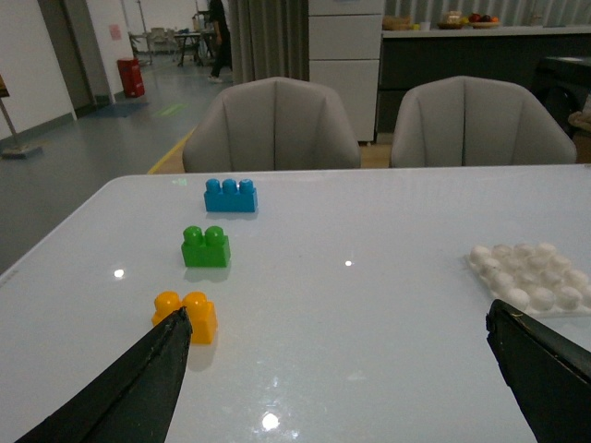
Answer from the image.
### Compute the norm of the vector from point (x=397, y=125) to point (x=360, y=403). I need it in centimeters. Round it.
around 83 cm

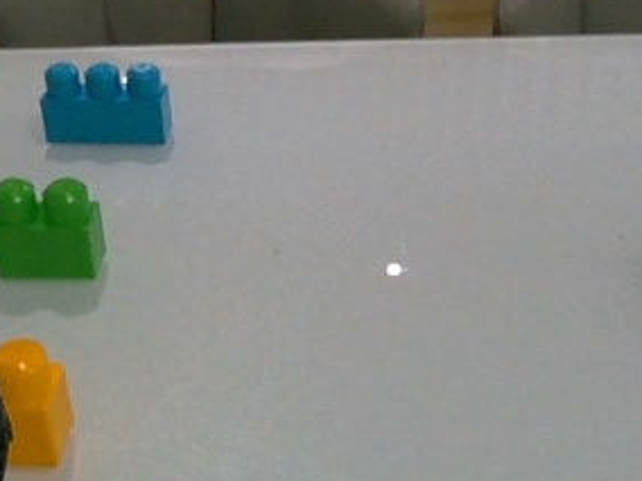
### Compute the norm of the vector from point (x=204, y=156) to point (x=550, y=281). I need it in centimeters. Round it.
around 28 cm

